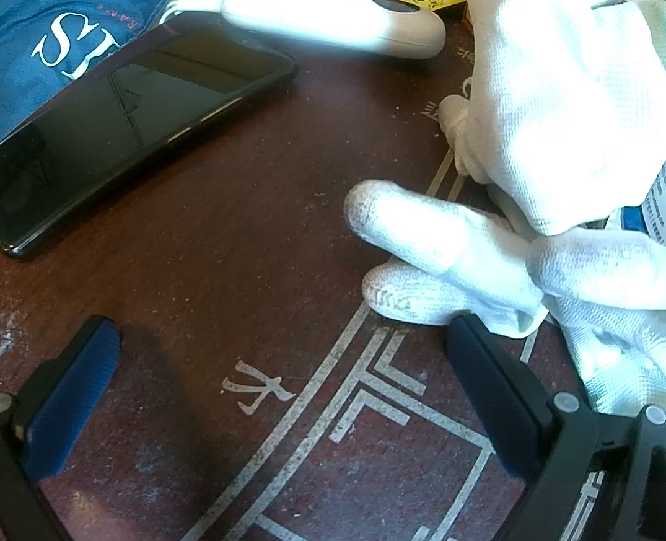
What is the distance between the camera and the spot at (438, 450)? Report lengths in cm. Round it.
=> 10 cm
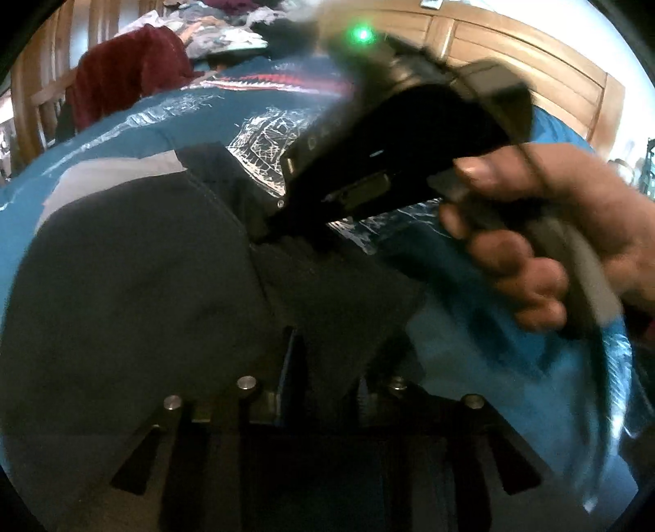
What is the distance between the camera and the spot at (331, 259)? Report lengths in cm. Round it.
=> 15 cm
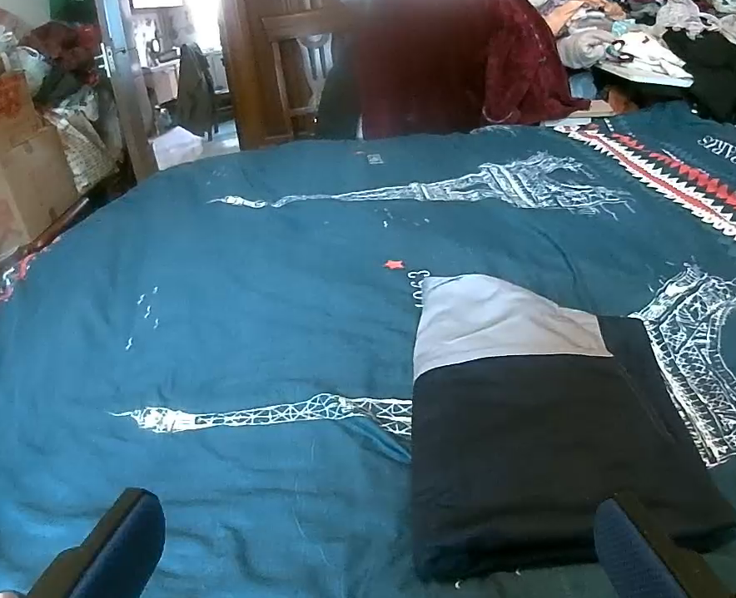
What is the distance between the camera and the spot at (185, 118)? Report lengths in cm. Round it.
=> 434 cm
